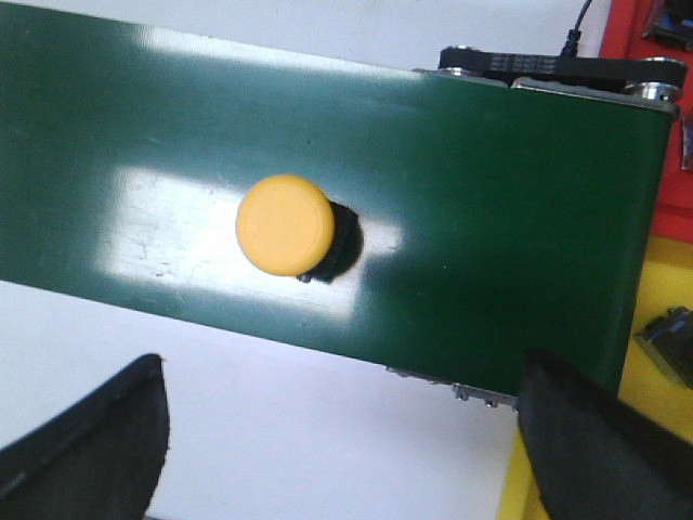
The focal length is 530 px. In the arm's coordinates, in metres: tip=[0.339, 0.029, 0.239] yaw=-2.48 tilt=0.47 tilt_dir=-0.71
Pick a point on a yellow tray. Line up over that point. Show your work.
Yellow tray: at (665, 401)
Where the gripper would land: (385, 341)
Gap right in the picture ~ 0.161 m
Gap up in the picture ~ -0.043 m
Picture right, in the arm's axes = (cos(yaw), sin(yaw)) = (cos(-2.48), sin(-2.48)) = (-0.789, -0.614)
Picture up, in the arm's axes = (-sin(yaw), cos(yaw)) = (0.614, -0.789)
Move = gap right * picture right + gap up * picture up = 0.161 * (-0.789, -0.614) + (-0.043) * (0.614, -0.789) = (-0.153, -0.065) m
Target = tip + move = (0.339, 0.029) + (-0.153, -0.065) = (0.186, -0.036) m
Length of the move = sqrt((-0.153)**2 + (-0.065)**2) = 0.166 m
Lined up before moving (within 0.02 m)? 0.166 >= 0.02, so no
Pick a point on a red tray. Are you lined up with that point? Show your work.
Red tray: at (622, 42)
Where the gripper would land: (385, 341)
Gap right in the picture ~ 0.132 m
Gap up in the picture ~ 0.157 m
Picture right, in the arm's axes = (cos(yaw), sin(yaw)) = (cos(-2.48), sin(-2.48)) = (-0.789, -0.614)
Picture up, in the arm's axes = (-sin(yaw), cos(yaw)) = (0.614, -0.789)
Move = gap right * picture right + gap up * picture up = 0.132 * (-0.789, -0.614) + 0.157 * (0.614, -0.789) = (-0.008, -0.205) m
Target = tip + move = (0.339, 0.029) + (-0.008, -0.205) = (0.331, -0.176) m
Length of the move = sqrt((-0.008)**2 + (-0.205)**2) = 0.205 m
Lined up (within 0.02 m)? 0.205 >= 0.02, so no
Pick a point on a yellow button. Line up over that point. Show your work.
Yellow button: at (285, 221)
Where the gripper would land: (385, 341)
Gap right in the picture ~ -0.033 m
Gap up in the picture ~ 0.051 m
Picture right, in the arm's axes = (cos(yaw), sin(yaw)) = (cos(-2.48), sin(-2.48)) = (-0.789, -0.614)
Picture up, in the arm's axes = (-sin(yaw), cos(yaw)) = (0.614, -0.789)
Move = gap right * picture right + gap up * picture up = -0.033 * (-0.789, -0.614) + 0.051 * (0.614, -0.789) = (0.057, -0.020) m
Target = tip + move = (0.339, 0.029) + (0.057, -0.020) = (0.396, 0.009) m
Length of the move = sqrt(0.057**2 + (-0.020)**2) = 0.060 m
Lined up before moving (within 0.02 m)? 0.060 >= 0.02, so no
